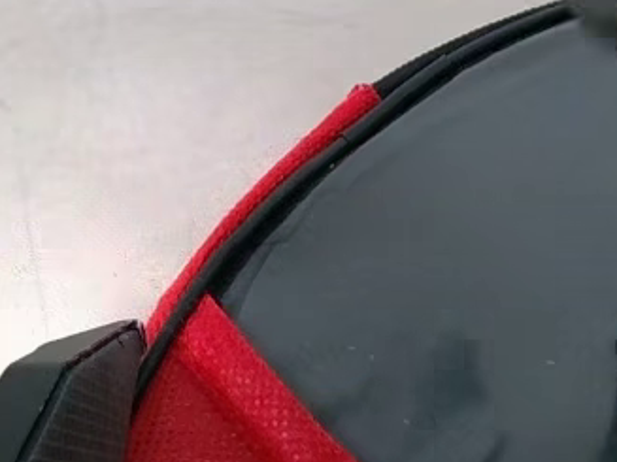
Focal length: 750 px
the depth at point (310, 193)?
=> roughly 0.117 m
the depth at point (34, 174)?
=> roughly 0.138 m
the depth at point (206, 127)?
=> roughly 0.142 m
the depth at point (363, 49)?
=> roughly 0.151 m
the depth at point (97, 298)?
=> roughly 0.119 m
